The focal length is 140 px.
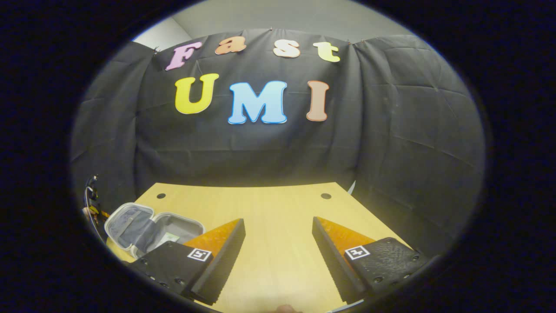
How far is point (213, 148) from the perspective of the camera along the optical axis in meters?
0.76

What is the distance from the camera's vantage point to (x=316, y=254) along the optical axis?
295mm

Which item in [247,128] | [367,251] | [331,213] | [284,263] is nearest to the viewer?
[367,251]

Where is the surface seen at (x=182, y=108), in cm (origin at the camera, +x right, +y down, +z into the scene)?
(-62.7, -38.4, 67.9)

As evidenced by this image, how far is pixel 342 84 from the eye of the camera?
70.0 cm

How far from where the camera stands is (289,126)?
76.4 centimetres

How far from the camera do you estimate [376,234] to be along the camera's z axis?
0.33 metres

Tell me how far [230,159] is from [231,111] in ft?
1.04

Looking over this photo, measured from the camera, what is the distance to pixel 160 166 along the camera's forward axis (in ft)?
2.41

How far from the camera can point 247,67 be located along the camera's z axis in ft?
2.15

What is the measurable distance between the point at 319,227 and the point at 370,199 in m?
0.79

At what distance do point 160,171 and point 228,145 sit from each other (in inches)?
23.69

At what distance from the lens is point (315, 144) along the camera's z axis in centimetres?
80.0

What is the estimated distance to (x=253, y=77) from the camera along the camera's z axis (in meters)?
0.68

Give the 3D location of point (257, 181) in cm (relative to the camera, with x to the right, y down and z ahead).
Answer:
(-12.7, 14.4, 82.6)

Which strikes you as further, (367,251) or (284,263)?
(284,263)

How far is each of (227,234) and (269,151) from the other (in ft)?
2.29

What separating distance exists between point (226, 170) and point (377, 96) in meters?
1.07

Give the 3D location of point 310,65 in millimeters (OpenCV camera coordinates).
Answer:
(201, -684, 666)

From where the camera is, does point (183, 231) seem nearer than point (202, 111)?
Yes

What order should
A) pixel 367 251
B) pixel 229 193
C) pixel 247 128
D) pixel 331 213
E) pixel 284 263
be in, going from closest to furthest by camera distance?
pixel 367 251 → pixel 284 263 → pixel 331 213 → pixel 229 193 → pixel 247 128

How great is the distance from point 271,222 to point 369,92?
0.98m

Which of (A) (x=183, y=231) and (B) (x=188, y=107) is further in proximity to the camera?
(B) (x=188, y=107)
